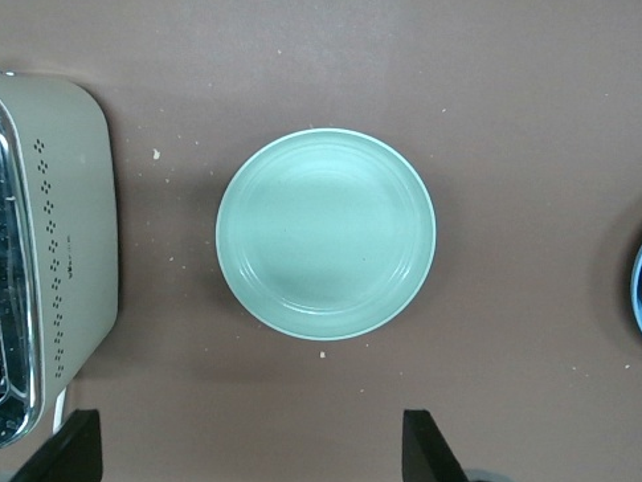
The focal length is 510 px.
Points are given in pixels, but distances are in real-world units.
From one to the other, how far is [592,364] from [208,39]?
49.5 centimetres

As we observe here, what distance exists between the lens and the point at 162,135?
0.46 m

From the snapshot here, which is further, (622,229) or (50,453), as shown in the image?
(622,229)

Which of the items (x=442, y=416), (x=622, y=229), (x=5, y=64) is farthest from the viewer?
(x=442, y=416)

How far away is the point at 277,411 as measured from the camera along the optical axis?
0.54 m

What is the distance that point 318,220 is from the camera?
479mm

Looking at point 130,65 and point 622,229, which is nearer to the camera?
point 130,65

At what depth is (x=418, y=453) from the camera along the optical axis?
0.13m

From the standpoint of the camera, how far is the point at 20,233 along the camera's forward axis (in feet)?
0.96

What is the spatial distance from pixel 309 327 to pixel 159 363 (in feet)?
0.52

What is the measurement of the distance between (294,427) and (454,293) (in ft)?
0.71

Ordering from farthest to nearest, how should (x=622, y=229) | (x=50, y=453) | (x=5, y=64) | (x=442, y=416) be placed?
(x=442, y=416)
(x=622, y=229)
(x=5, y=64)
(x=50, y=453)

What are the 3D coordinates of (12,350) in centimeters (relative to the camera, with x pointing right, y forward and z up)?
(-19.2, 30.7, -6.8)

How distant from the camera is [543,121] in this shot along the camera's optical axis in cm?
47.6

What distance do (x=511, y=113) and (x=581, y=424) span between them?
0.34 metres

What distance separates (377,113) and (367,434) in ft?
1.09

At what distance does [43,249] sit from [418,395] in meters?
0.39

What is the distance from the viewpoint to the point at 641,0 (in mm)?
455

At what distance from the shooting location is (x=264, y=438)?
1.787ft

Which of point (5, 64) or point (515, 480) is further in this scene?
point (515, 480)

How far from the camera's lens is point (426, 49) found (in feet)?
1.48

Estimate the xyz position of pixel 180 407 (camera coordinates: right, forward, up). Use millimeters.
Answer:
(-146, 529, -173)

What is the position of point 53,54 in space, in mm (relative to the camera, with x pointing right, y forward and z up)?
(-235, 430, 164)
